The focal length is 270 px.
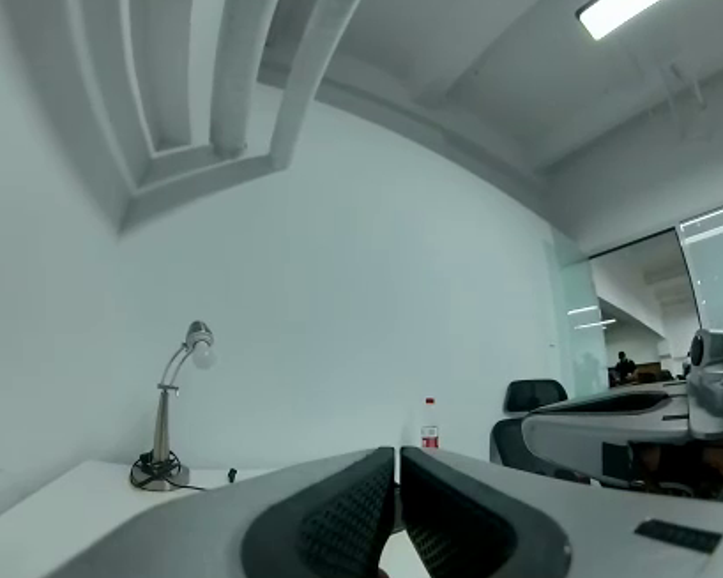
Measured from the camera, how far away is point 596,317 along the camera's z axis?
73.44 inches

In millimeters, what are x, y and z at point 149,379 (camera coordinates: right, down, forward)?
(-642, 250, 675)

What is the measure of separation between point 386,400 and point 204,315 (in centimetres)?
69.7

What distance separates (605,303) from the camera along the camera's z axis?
2760 millimetres

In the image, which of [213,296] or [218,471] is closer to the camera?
[218,471]

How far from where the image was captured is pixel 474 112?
221.9cm

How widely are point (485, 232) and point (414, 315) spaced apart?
808mm

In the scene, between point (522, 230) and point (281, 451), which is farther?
point (522, 230)

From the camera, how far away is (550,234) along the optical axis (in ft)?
6.42

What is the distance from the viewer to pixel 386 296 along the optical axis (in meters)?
1.08

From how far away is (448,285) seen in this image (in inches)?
49.18

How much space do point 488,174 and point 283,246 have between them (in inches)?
75.68

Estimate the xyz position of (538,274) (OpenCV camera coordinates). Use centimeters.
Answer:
(125.1, -12.6, 166.2)

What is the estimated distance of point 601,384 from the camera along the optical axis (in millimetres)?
1683

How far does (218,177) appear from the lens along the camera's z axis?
95.5 cm

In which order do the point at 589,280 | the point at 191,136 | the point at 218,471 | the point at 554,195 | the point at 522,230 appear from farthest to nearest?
the point at 554,195 > the point at 589,280 > the point at 522,230 > the point at 191,136 > the point at 218,471

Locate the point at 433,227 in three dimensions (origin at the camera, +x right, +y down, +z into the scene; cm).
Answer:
(36.6, -32.4, 133.1)

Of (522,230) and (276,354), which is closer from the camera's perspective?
(276,354)

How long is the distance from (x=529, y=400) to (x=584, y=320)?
120.2cm

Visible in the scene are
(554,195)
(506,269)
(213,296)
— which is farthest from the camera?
(554,195)

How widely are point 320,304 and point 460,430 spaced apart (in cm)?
81.6

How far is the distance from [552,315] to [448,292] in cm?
102.7

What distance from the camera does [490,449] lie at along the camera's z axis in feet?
3.48
